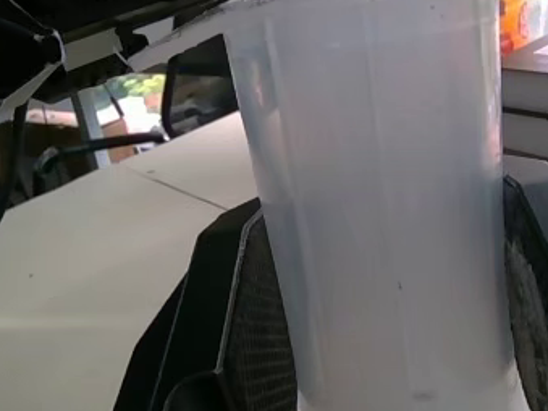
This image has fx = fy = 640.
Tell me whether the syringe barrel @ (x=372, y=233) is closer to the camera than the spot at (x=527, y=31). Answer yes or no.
Yes
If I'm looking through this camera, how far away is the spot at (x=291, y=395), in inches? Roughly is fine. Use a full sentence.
The spot at (x=291, y=395) lies at roughly 4 inches from the camera.
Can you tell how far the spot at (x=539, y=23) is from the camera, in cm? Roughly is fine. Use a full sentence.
From where the picture was taken, the spot at (x=539, y=23) is about 46 centimeters away.
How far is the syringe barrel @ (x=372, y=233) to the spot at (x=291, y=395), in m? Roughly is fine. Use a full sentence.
The straight-line distance between the syringe barrel @ (x=372, y=233) and the spot at (x=291, y=395) is 0.03 meters.
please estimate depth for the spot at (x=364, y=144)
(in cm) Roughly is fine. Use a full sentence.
The spot at (x=364, y=144) lies at roughly 8 centimeters from the camera.
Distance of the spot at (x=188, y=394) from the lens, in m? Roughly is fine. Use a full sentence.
The spot at (x=188, y=394) appears at a camera distance of 0.06 meters.
